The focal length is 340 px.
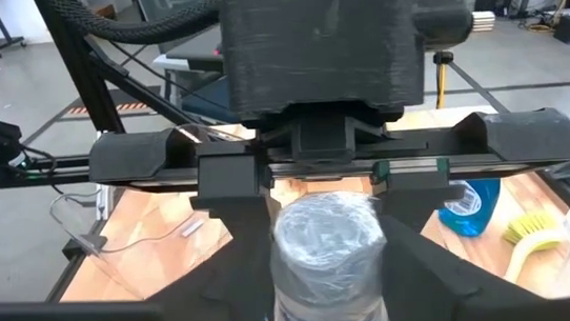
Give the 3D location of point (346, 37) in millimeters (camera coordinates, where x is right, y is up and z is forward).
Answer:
(14, 28, 79)

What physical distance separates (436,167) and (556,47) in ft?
13.791

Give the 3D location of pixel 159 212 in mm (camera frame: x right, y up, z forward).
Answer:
(-209, -86, 568)

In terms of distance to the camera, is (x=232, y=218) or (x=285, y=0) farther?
(x=232, y=218)

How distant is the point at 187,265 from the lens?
1.535 ft

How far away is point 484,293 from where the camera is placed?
5.9 centimetres

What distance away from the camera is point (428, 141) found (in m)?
0.140

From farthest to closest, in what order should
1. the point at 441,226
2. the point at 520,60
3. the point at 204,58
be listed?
the point at 520,60 → the point at 204,58 → the point at 441,226

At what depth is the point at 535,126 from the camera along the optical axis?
11.8 centimetres

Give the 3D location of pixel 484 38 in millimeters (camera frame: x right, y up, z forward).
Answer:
(2170, 1326, 3677)

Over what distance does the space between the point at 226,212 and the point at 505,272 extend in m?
0.430

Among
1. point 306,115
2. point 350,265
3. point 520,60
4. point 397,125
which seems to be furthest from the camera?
point 520,60

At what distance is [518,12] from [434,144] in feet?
16.943

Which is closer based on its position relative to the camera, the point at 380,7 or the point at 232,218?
the point at 380,7

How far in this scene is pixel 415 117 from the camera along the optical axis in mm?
732

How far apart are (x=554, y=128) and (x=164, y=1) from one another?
5.844 ft

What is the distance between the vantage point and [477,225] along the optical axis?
452 millimetres

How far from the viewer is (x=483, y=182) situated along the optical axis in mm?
416

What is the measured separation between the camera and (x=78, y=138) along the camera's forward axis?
2.574 meters

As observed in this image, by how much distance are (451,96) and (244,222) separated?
292.7 centimetres

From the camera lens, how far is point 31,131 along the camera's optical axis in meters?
2.724

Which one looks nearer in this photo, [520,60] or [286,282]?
[286,282]

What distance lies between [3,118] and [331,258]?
12.488ft
